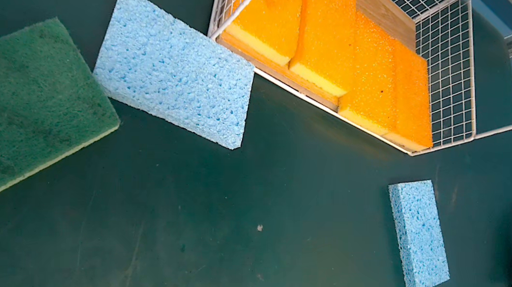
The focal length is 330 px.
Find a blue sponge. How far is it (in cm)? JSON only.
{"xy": [163, 68], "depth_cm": 23.8}
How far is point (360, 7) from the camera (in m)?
0.397
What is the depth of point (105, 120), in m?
0.206
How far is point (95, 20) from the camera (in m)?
0.232
